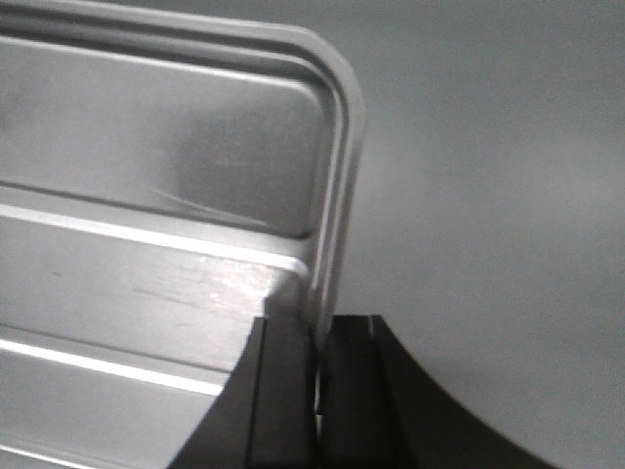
- i need the depth for the spot at (127, 137)
I need it in centimeters.
= 13.2
- How far from the camera would you say the spot at (152, 274) is? I need it in centimeters.
= 13.5
- depth of the spot at (273, 338)
I need it in centimeters.
= 10.2
